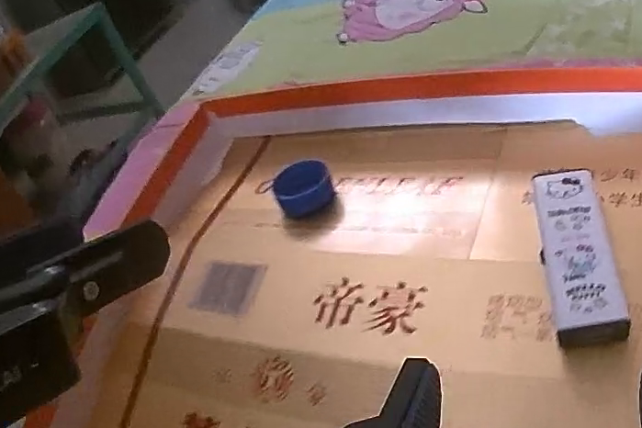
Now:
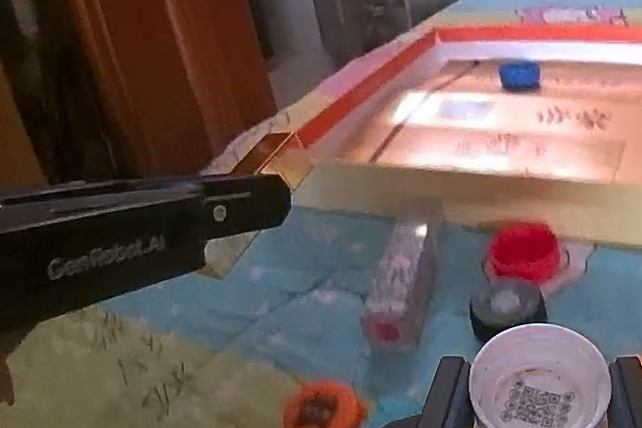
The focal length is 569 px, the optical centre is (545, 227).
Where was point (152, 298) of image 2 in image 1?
out of view
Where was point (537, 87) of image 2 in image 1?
[332, 212]
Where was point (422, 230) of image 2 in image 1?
out of view
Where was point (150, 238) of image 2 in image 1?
on the gripper
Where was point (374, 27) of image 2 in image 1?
out of view
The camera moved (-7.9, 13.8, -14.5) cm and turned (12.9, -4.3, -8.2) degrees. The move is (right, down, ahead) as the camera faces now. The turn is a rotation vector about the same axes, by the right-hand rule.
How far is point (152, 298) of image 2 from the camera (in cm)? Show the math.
Match in image 1: out of view, so can't triangulate
Estimated depth ≈ 24.7 cm
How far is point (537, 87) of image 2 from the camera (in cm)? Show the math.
Match in image 1: (332, 212)
Lens distortion: too large to triangulate
Estimated depth ≈ 40.3 cm
